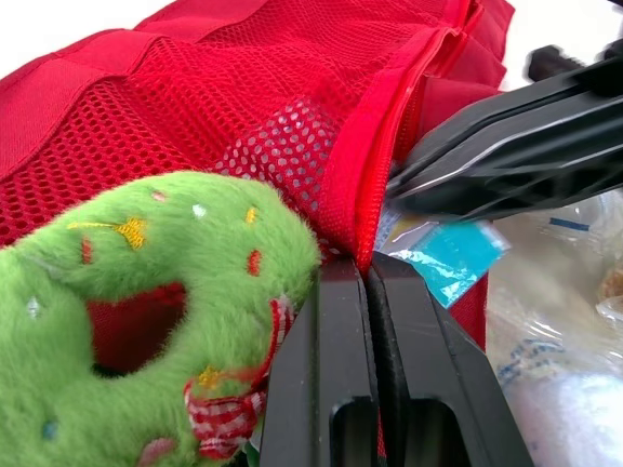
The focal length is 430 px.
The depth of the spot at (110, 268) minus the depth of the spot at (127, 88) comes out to -0.074 meters.
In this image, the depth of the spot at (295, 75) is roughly 0.157 meters.
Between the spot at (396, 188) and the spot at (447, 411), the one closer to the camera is the spot at (447, 411).
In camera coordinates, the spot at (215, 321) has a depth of 0.075 meters.
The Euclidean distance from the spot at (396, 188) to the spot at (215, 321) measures 0.059 meters.
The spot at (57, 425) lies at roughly 0.063 meters from the camera.
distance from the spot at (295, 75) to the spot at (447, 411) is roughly 0.132 meters
